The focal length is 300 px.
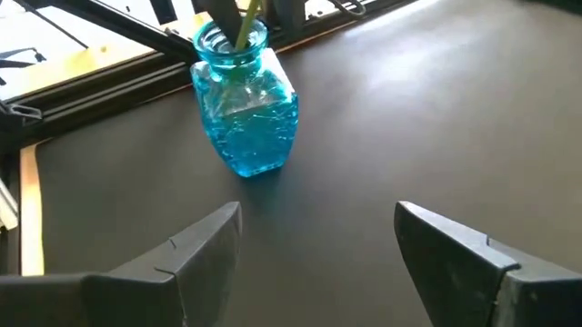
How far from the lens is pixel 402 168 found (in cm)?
27.2

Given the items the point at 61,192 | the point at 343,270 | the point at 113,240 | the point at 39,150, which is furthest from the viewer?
the point at 39,150

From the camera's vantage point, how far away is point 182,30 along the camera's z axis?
0.461m

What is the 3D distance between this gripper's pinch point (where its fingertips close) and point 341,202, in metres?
0.148

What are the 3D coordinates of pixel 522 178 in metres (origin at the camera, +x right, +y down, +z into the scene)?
(0.198, 0.013, 0.256)

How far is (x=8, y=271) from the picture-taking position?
0.768 feet

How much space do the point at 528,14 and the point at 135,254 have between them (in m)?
0.588

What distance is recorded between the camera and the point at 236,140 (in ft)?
0.708

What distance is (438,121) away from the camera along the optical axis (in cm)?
30.7

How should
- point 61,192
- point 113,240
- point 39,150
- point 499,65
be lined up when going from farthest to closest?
point 499,65 → point 39,150 → point 61,192 → point 113,240

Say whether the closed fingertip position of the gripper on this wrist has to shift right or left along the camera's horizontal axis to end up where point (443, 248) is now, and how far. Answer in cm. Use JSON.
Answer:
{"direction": "right", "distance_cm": 2.9}

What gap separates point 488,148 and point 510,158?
20 mm

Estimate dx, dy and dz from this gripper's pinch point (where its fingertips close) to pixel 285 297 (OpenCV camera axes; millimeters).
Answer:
(-18, 76, 98)

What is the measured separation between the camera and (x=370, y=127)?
1.007ft

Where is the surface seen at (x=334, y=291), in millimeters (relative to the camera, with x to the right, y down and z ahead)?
(27, 90, 208)

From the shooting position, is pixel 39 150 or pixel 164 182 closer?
pixel 164 182

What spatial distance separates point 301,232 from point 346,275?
4.8cm

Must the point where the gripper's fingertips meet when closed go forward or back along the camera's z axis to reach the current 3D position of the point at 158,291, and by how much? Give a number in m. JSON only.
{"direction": "back", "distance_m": 0.058}

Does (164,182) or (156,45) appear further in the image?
(156,45)

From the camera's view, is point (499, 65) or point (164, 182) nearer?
point (164, 182)

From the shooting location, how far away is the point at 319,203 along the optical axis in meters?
0.254

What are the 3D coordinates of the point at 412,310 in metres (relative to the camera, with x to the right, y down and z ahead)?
(0.078, 0.099, 0.197)

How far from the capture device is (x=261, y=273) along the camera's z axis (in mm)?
219

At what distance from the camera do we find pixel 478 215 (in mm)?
237

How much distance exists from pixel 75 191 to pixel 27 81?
0.239 metres

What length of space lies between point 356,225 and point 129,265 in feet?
0.650

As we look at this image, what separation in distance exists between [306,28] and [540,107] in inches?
11.73
